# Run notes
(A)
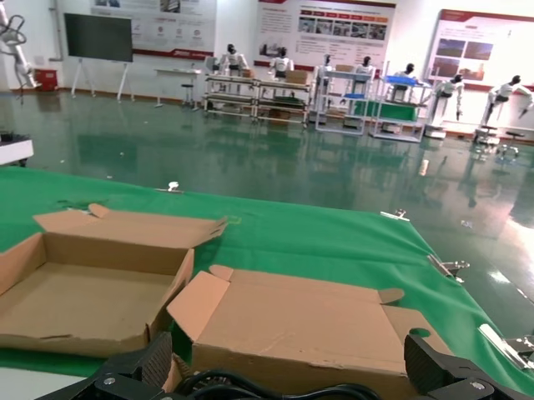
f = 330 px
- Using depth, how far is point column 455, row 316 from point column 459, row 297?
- 0.06 m
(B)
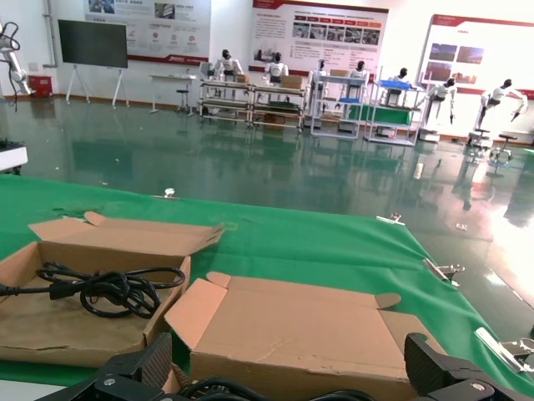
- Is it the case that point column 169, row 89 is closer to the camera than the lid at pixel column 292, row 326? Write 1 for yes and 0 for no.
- 0
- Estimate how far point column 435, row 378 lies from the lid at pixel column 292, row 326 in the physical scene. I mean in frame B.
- 0.30 m
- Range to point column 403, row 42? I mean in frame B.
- 5.65 m
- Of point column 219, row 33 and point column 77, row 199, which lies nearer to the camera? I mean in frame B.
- Point column 77, row 199
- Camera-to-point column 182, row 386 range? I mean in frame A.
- 0.30 m
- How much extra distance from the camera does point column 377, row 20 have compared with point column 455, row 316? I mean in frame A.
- 5.72 m
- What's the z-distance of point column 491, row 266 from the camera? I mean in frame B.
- 2.27 m
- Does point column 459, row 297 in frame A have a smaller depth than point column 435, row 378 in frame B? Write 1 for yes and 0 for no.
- 0
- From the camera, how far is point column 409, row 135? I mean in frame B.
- 5.69 m
